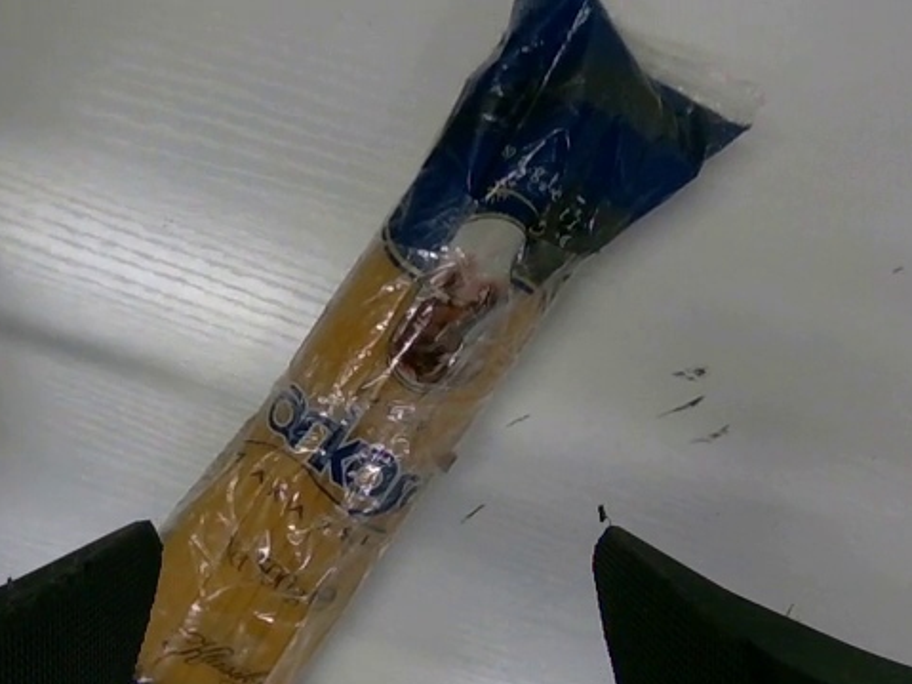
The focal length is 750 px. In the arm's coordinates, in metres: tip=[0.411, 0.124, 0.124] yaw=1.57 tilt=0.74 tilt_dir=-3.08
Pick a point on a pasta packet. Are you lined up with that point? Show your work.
Pasta packet: pixel (566, 141)
Spot straight below the gripper: (403, 473)
Error right in the picture: about 0.046 m
Error up in the picture: about 0.094 m
Picture right, in the arm's axes = (cos(yaw), sin(yaw)) = (cos(1.57), sin(1.57)) = (0.001, 1.000)
Picture up, in the arm's axes = (-sin(yaw), cos(yaw)) = (-1.000, 0.001)
Move = error right * picture right + error up * picture up = 0.046 * (0.001, 1.000) + 0.094 * (-1.000, 0.001) = (-0.094, 0.046) m
Goal = tip + move = (0.411, 0.124) + (-0.094, 0.046) = (0.317, 0.170) m
Distance to move = sqrt((-0.094)^2 + 0.046^2) = 0.105 m
Lined up (within 0.02 m)? 0.105 >= 0.02, so no
